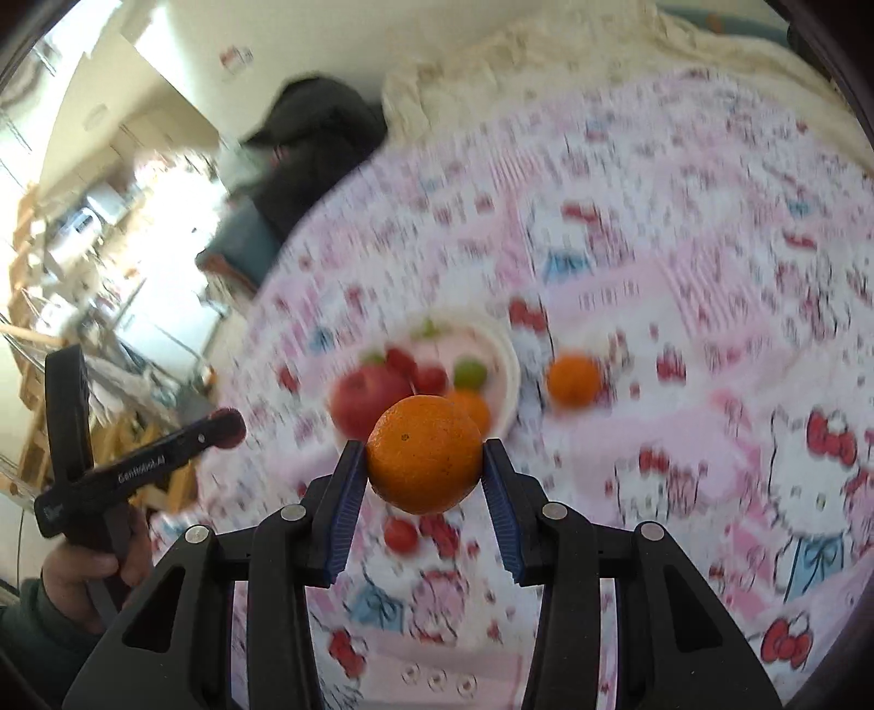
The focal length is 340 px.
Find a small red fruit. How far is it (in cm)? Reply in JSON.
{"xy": [399, 533], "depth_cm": 24.6}
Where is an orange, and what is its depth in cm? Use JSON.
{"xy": [423, 447], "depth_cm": 10.8}
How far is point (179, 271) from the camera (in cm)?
216.5
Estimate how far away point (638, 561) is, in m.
0.05
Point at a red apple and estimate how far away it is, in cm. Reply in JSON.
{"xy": [368, 390], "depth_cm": 29.2}
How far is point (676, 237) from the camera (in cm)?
24.6
